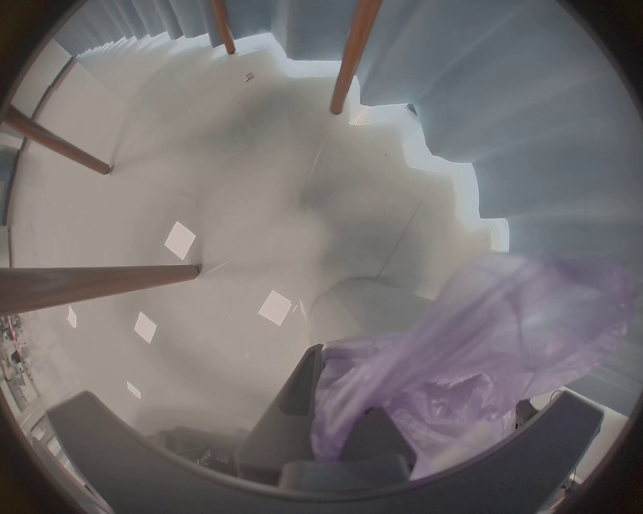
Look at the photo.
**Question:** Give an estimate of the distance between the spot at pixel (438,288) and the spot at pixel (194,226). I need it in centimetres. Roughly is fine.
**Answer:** roughly 54 centimetres

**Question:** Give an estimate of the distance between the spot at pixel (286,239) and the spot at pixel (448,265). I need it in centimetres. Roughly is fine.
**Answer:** roughly 38 centimetres

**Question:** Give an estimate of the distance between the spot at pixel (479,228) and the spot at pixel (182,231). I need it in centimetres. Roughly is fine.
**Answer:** roughly 71 centimetres

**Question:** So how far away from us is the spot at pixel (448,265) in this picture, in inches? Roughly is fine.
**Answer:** 14 inches from the camera.

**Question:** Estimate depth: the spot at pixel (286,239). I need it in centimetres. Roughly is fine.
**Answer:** It's 30 centimetres away.

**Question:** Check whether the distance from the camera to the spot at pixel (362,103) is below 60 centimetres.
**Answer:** Yes

